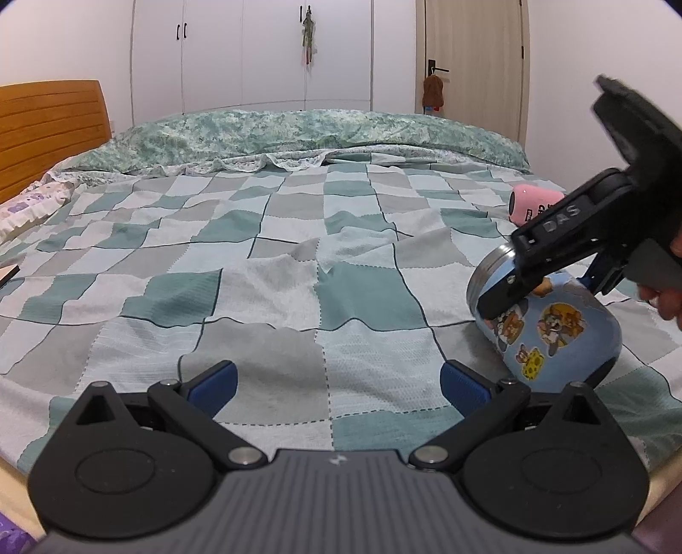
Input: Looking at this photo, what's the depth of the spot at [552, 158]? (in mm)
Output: 1743 millimeters
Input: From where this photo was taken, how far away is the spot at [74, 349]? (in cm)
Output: 20.2 centimeters
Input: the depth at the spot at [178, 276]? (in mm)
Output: 303 millimeters
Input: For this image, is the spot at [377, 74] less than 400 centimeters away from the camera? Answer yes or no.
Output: yes
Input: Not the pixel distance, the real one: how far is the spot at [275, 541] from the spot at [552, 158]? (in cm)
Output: 243.4 centimeters
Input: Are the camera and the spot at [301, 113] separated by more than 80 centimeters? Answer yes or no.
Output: yes
